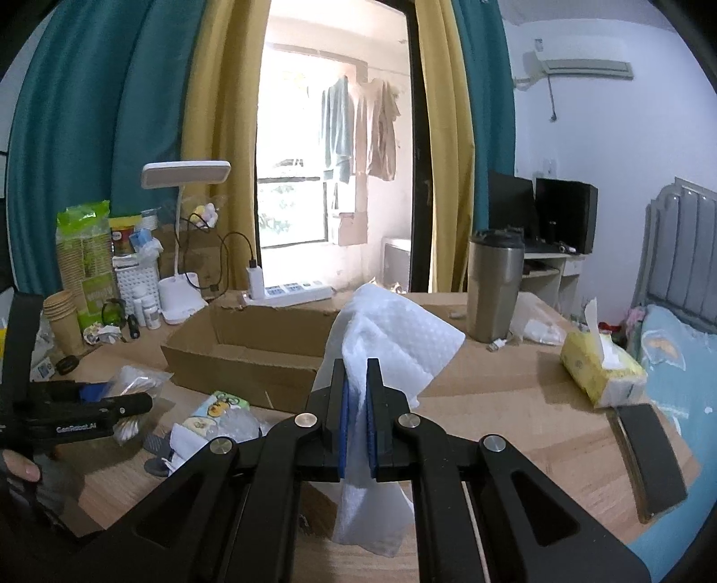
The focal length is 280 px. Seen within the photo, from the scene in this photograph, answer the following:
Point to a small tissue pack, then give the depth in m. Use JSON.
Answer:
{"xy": [217, 405], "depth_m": 0.238}

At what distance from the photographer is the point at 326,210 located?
2517mm

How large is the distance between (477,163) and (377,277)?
1.91 m

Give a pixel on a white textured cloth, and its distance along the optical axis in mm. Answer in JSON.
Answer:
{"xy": [395, 332], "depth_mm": 130}

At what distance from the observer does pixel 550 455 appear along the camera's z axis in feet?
0.58

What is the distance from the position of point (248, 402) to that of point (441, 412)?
208 millimetres

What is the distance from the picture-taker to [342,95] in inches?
55.07

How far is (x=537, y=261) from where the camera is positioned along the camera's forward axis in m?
1.30

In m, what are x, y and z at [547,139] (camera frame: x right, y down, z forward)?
(1.426, -1.135, 1.436)

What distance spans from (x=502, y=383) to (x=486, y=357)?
0.199ft

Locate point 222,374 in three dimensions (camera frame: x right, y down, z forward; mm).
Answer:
(-139, 85, 257)

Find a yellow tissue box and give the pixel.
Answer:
[596, 365]

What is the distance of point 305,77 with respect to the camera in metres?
1.51

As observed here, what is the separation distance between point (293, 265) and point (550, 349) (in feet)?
7.62

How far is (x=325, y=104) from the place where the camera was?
4.984 ft

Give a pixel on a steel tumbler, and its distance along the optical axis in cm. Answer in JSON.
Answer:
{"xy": [492, 286], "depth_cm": 35.9}

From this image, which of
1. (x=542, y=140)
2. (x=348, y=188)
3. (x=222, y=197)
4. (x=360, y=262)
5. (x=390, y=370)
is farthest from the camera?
(x=360, y=262)

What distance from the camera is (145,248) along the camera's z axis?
0.44m

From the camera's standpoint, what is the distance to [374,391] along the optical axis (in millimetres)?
90

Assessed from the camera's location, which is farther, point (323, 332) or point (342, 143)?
point (342, 143)

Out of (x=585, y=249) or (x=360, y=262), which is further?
(x=360, y=262)
